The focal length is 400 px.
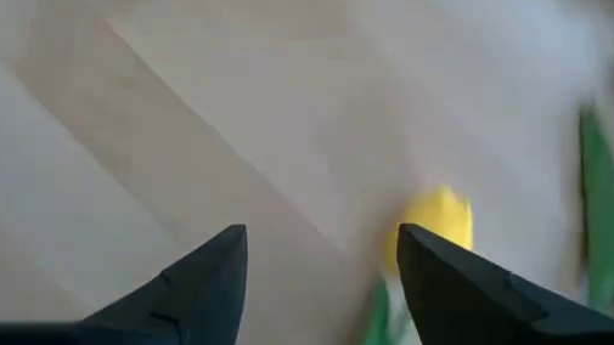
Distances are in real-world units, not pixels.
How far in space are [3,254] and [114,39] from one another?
110 millimetres

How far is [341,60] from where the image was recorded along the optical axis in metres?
0.206

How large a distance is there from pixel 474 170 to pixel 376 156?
2.07 inches

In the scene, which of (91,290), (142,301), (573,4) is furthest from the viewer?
(573,4)

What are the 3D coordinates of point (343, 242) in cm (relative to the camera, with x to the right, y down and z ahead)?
(1.7, 3.3, 18.6)

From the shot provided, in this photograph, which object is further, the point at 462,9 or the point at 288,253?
the point at 462,9

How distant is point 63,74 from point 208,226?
10.0 cm

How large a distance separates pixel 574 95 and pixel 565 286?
10.5cm

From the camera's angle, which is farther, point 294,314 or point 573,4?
point 573,4

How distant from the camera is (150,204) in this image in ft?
0.573

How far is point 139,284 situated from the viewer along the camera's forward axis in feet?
0.548

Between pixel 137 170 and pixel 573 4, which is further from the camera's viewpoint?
pixel 573 4

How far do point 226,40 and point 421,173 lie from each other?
11.9 cm

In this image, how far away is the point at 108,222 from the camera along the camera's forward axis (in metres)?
0.170

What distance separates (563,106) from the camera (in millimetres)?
223

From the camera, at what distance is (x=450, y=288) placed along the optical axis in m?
0.084

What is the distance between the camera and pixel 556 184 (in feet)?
0.696

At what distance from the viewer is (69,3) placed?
0.613 feet

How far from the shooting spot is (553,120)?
0.220m

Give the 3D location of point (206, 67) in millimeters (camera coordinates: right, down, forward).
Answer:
(-50, -52, 192)

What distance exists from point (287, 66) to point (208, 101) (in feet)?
0.144

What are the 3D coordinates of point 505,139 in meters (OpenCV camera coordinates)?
(0.104, -0.018, 0.213)

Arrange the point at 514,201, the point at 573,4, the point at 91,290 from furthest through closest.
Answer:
1. the point at 573,4
2. the point at 514,201
3. the point at 91,290
